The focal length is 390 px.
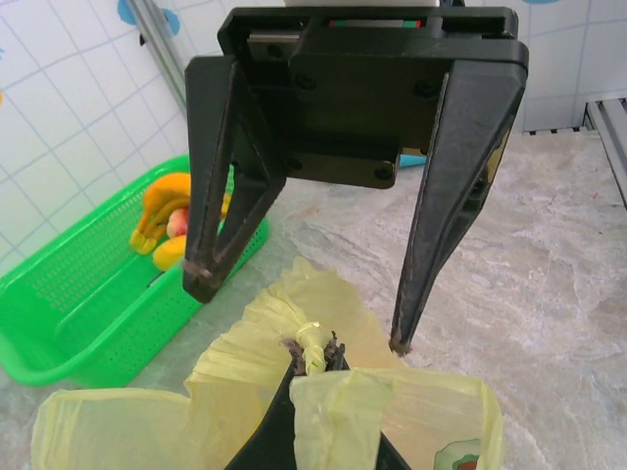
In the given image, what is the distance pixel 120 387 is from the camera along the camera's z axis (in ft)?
1.42

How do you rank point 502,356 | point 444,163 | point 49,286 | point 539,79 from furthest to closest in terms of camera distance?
point 539,79, point 49,286, point 502,356, point 444,163

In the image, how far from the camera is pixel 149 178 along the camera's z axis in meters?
0.63

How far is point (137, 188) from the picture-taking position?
0.62m

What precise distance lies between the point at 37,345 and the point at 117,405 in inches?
16.36

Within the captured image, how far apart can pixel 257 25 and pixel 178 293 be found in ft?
1.21

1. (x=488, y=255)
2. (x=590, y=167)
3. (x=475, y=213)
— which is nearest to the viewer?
(x=475, y=213)

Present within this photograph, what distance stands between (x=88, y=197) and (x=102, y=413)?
0.58 m

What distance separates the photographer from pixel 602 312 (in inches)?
13.81

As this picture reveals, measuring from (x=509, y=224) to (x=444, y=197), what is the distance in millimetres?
417

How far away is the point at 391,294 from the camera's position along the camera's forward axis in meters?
0.43

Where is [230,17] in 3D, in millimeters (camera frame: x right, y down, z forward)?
(-29, -78, 135)

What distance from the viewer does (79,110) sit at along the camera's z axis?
2.033 feet

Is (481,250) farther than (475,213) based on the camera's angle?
Yes

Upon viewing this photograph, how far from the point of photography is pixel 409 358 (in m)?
0.37

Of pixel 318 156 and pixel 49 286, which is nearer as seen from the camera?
pixel 318 156

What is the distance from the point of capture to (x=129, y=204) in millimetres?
613

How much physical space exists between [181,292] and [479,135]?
1.361ft

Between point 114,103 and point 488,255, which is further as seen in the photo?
point 114,103

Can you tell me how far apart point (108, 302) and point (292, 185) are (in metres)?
0.34

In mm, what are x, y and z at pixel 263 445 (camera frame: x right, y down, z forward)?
(-8, 32, 58)

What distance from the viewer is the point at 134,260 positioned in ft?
2.03

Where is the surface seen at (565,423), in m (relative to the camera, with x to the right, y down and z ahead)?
(0.197, 0.145, 0.295)
